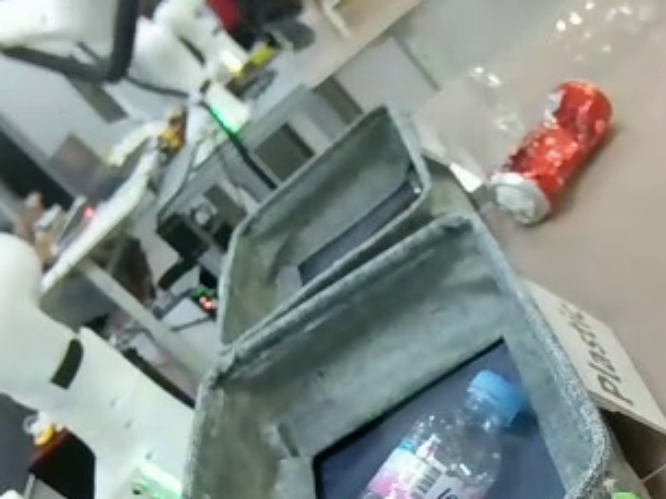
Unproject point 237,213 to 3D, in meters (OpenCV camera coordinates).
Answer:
(-0.282, -0.110, 2.351)

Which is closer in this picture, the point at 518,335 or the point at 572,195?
the point at 518,335

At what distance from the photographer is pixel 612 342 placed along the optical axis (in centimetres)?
43.2

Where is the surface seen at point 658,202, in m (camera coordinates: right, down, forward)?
(0.224, -0.036, 0.518)

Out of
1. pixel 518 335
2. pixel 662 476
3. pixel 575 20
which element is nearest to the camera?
pixel 662 476

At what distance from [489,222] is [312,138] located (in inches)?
90.77

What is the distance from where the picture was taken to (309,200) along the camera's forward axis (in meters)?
0.870

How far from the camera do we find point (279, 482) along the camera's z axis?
1.742 feet

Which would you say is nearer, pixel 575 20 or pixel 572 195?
pixel 572 195

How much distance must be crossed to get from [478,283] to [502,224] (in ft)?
0.422

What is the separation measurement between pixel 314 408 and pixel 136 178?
2057 mm

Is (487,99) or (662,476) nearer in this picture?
(662,476)

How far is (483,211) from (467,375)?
20.0 cm

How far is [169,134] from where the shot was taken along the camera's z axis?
8.841ft

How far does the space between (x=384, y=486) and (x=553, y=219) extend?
27.3cm

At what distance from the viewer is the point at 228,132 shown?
225.5cm

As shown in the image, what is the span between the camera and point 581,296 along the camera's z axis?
0.507 metres

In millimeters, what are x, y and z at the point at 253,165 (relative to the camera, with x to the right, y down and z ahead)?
(-232, -247, 2301)

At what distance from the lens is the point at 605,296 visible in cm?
48.9

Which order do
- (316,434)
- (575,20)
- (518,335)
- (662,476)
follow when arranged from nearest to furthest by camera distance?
(662,476) < (518,335) < (316,434) < (575,20)

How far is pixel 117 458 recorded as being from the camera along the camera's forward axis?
925mm

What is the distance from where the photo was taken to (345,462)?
0.540 metres

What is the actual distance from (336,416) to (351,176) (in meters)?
0.361
